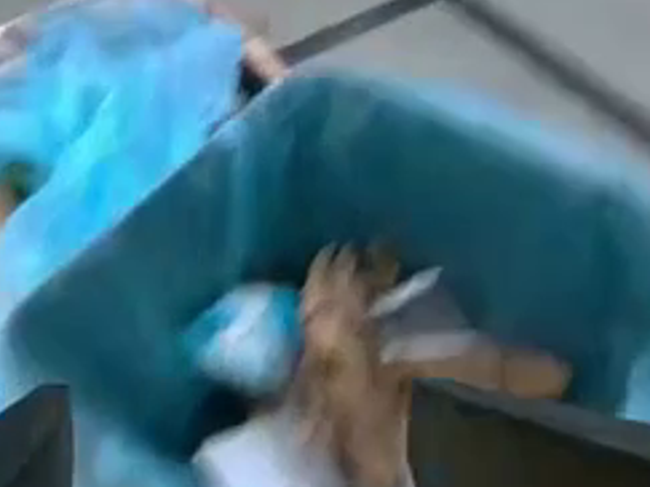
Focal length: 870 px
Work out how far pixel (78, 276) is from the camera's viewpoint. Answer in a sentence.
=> The depth of pixel (78, 276) is 31.5 cm.
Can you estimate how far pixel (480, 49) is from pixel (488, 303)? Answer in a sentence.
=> In the real scene, pixel (488, 303) and pixel (480, 49) are separated by 168.9 cm, point to point.
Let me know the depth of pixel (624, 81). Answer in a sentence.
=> The range from the camera to pixel (624, 81) is 191.1 cm.
